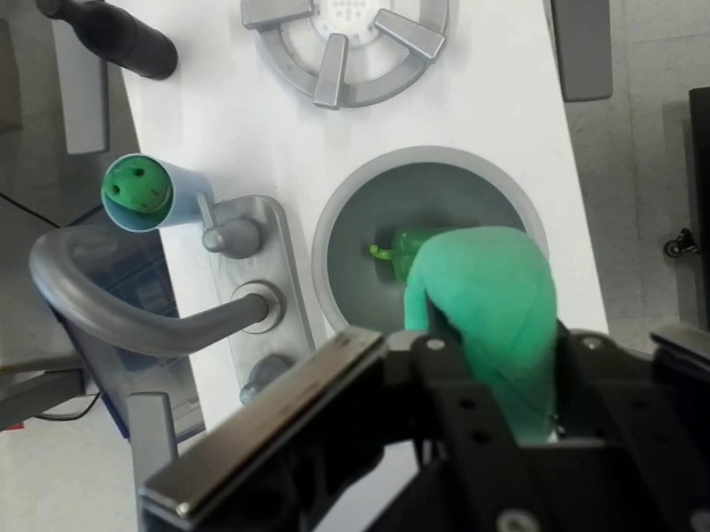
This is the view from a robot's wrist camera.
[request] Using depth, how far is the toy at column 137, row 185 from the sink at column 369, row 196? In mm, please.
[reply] 149
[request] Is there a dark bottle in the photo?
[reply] Yes, a dark bottle lies near the top left.
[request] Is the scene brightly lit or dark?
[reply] Brightly lit
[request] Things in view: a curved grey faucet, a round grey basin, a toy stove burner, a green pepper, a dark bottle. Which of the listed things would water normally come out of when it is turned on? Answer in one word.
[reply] Faucet
